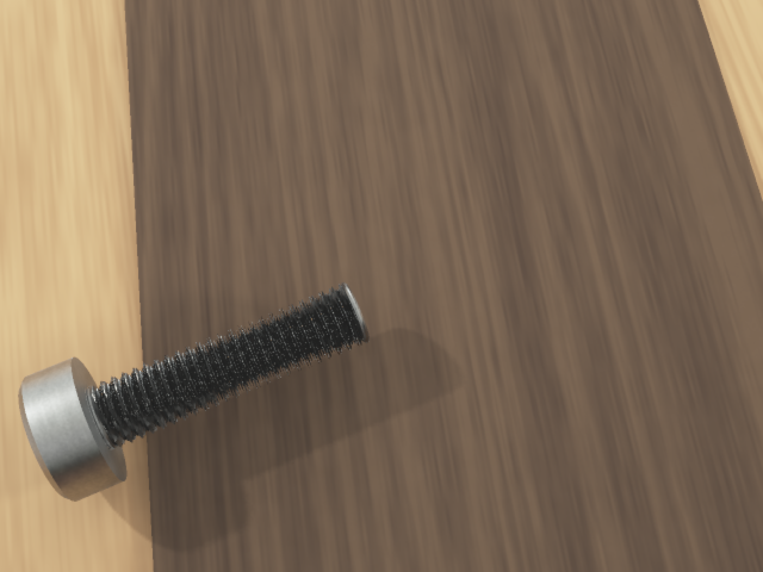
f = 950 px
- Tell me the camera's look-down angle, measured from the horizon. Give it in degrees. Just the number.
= 69
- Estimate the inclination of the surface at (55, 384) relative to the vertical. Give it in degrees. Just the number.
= 64
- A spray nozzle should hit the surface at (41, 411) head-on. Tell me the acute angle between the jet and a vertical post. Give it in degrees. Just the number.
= 5
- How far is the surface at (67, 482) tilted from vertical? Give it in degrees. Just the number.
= 30
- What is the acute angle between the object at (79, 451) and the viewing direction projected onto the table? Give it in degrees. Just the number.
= 67
